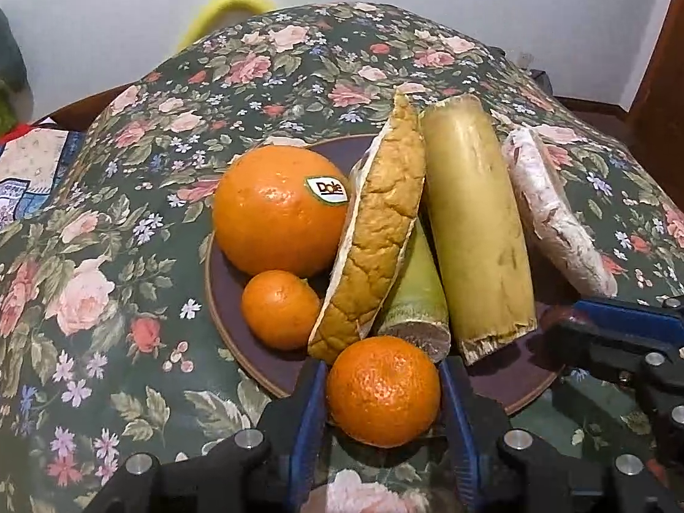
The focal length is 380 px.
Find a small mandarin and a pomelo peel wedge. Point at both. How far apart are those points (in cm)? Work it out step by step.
Small mandarin: at (280, 309), depth ~ 13.5 cm
Pomelo peel wedge: at (378, 233), depth ~ 12.3 cm
Offset across the image ~ 4.5 cm
Depth offset = 13.5 - 12.3 = 1.2 cm
Straight-line distance = sqrt(offset across the image**2 + depth offset**2) = sqrt(4.5**2 + 1.2**2) = 4.7 cm
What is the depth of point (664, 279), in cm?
20.7
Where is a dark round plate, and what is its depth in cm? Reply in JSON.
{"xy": [238, 331], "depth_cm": 14.8}
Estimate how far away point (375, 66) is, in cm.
43.6
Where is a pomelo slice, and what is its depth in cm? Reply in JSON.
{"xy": [559, 211], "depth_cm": 15.2}
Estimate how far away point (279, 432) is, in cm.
8.1
